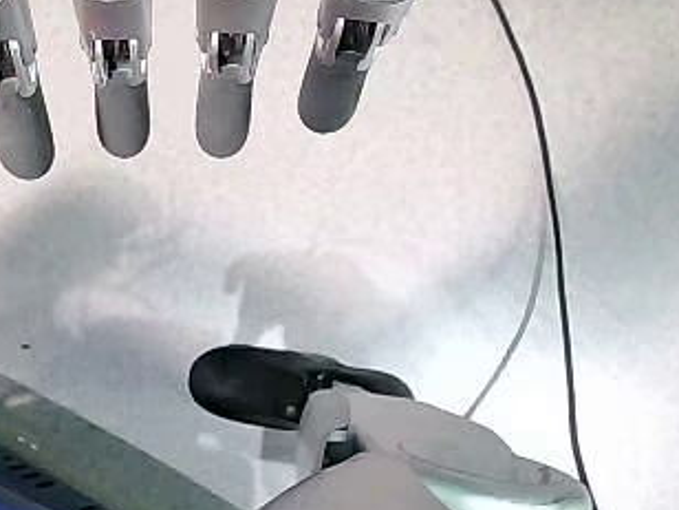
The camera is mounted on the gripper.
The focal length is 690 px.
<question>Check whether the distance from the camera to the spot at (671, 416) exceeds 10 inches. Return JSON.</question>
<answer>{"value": true}</answer>
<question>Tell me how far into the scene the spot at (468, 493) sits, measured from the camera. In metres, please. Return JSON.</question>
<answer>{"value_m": 0.289}</answer>
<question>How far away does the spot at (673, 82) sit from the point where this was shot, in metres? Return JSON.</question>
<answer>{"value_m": 0.657}</answer>
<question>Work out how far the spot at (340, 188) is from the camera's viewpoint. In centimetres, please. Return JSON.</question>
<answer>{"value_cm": 66.8}</answer>
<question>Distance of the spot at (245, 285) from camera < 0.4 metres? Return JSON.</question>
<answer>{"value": false}</answer>
